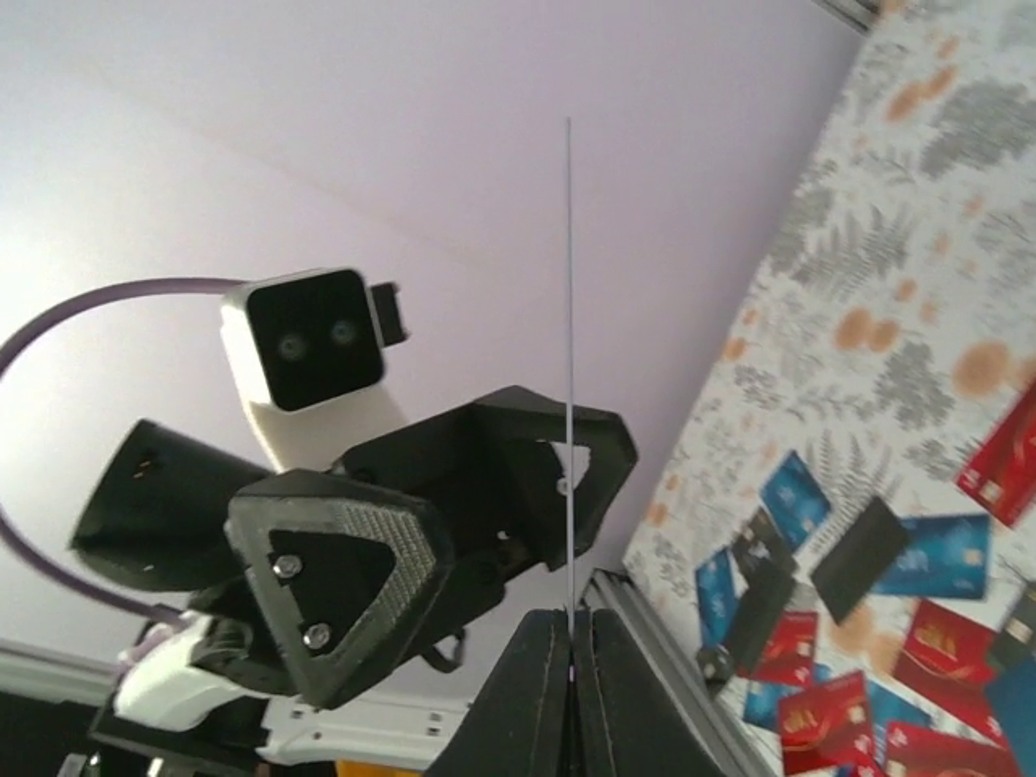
### For a 0.023m opening, is the black card at x=871, y=543 narrow enough? (Y/N)
N

### Determine the length of the black card at x=871, y=543. Answer in meters.
0.084m

### The black card at x=871, y=543 is how far from the camera? Answer in meters.
0.493m

